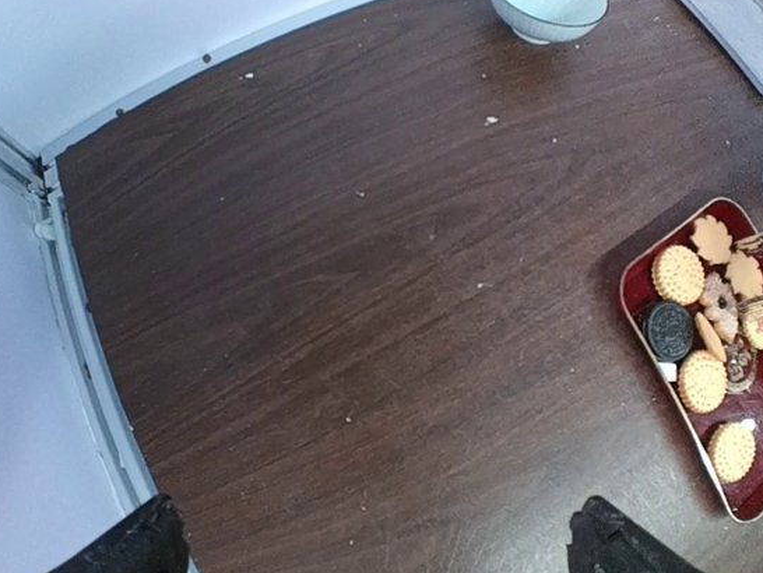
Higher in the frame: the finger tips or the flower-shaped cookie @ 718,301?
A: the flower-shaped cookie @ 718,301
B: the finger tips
A: the flower-shaped cookie @ 718,301
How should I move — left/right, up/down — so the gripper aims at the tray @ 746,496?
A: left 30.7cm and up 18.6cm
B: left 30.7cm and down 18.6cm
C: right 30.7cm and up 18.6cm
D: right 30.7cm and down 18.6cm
D: right 30.7cm and down 18.6cm
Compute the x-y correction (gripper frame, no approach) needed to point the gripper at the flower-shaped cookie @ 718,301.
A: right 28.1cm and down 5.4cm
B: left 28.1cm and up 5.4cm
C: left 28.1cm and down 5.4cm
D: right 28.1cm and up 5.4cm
A: right 28.1cm and down 5.4cm
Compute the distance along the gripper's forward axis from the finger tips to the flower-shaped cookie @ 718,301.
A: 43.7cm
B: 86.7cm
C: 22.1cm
C: 22.1cm
